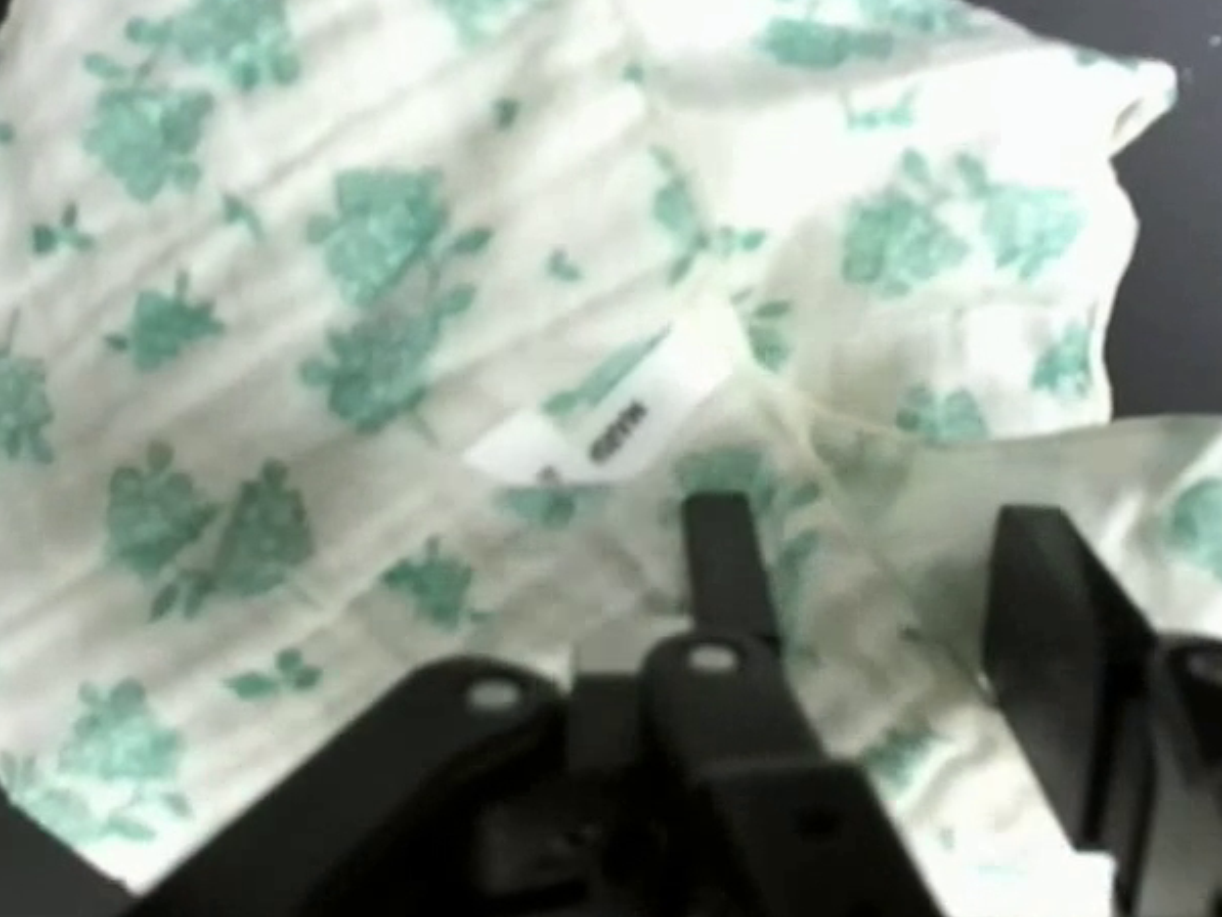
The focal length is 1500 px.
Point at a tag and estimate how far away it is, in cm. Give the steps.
Pixel: (596, 447)
Edges: (509, 484), (738, 353)
Apparent size = sqrt((738 - 509)^2 + (484 - 353)^2) = 264 px
Real size: about 2.8 cm
Depth = focal length * real size / apparent size = 1500 * 2.8 / 264 = 15.9 cm
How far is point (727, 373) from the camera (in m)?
0.159
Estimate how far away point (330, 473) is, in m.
0.157
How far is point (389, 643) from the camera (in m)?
0.159
